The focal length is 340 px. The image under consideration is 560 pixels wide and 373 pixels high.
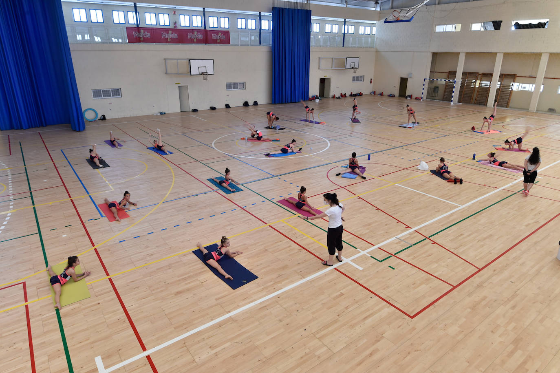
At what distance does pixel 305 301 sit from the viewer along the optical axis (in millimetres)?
6984

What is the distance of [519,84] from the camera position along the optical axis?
31625 millimetres

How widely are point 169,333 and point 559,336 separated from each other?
23.0 feet

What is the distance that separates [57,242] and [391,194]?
417 inches

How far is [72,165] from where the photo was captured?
50.4 feet

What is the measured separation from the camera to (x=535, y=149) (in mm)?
11500

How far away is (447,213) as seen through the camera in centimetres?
1088

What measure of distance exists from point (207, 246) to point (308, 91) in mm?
30332

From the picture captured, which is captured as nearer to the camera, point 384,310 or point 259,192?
point 384,310

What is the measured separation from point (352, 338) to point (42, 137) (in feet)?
72.9

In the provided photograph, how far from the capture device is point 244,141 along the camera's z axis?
19.8m

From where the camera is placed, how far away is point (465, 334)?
6.13 m

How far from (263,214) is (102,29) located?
71.2ft

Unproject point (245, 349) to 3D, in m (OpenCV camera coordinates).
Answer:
(-0.60, 2.79, 5.82)

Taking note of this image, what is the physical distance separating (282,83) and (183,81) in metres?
10.1

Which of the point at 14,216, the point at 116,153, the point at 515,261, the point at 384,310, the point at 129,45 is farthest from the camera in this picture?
the point at 129,45

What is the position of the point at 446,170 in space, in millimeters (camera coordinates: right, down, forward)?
(6780, -647, 13852)

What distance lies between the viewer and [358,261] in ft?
27.3

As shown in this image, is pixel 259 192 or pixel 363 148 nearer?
pixel 259 192

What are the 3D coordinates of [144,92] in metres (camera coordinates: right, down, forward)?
(-10.81, -7.45, 27.05)

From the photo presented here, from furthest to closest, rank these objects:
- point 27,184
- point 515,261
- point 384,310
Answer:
point 27,184 > point 515,261 > point 384,310

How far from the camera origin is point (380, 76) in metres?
41.8
